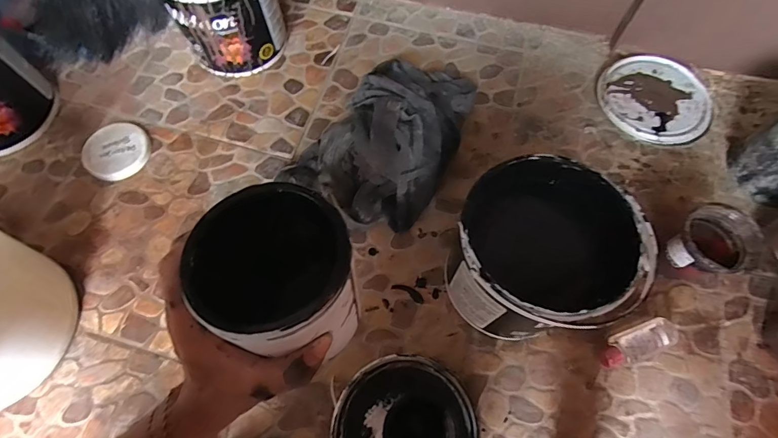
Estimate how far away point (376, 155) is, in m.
0.570
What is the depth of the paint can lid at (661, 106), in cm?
69.0
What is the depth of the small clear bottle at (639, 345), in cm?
53.0
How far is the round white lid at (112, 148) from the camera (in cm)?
65.2
